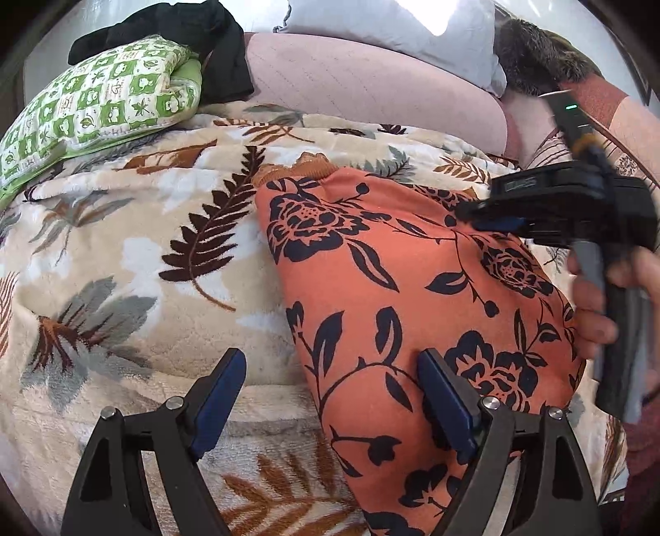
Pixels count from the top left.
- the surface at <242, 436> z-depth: 11.4 cm
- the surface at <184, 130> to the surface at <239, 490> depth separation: 22.6 cm
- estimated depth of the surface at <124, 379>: 10.6 cm
